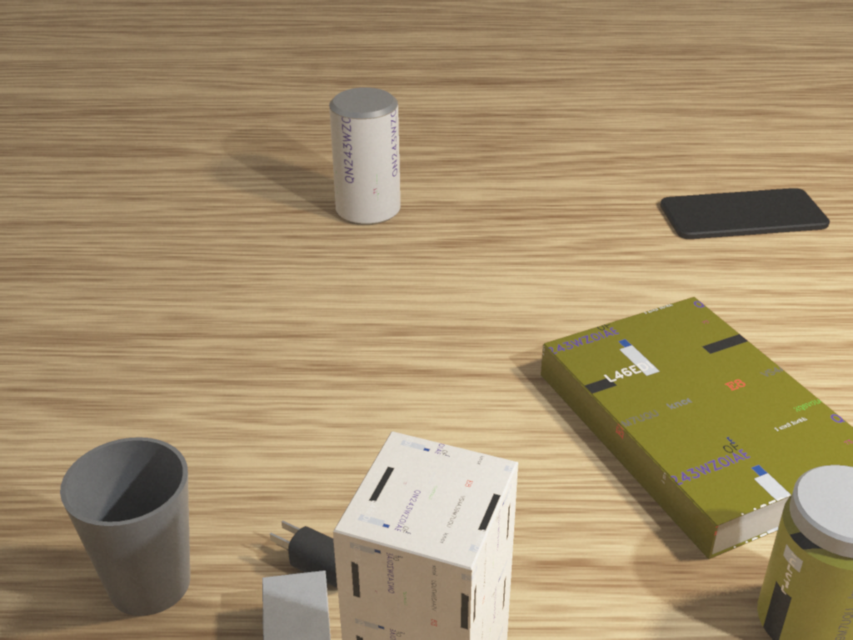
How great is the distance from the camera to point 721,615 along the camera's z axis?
67.0cm

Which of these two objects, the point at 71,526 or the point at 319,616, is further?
the point at 71,526

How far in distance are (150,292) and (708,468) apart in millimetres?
521

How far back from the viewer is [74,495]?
2.118ft

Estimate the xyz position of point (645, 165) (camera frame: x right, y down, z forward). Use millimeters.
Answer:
(241, -170, 1161)

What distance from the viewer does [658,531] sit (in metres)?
0.728

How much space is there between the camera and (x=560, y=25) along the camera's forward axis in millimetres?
1506

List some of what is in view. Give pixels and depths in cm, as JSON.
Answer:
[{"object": "can", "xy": [366, 155], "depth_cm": 101.1}, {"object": "phone", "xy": [743, 213], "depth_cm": 105.9}]

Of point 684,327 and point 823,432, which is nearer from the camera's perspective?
point 823,432

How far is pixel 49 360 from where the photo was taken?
88.6cm

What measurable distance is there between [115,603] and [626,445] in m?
0.367

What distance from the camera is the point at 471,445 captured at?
79.9 centimetres

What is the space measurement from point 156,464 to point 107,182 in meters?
0.550

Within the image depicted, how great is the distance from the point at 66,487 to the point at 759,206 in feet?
2.420

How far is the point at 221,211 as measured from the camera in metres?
1.085

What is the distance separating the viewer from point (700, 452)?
2.441 feet

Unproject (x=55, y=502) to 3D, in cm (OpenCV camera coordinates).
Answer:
(-26.4, 13.0, 75.3)

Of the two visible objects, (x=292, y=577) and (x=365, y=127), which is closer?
(x=292, y=577)
